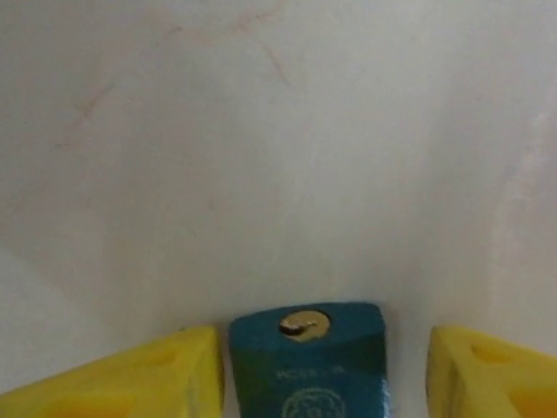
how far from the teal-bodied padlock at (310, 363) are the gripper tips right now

8 millimetres.

